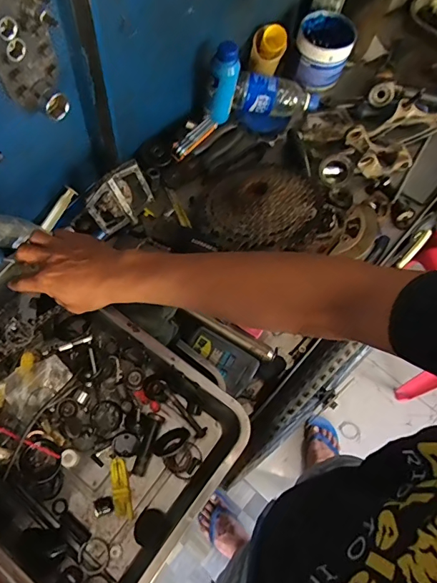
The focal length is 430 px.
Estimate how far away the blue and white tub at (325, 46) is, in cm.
81.1
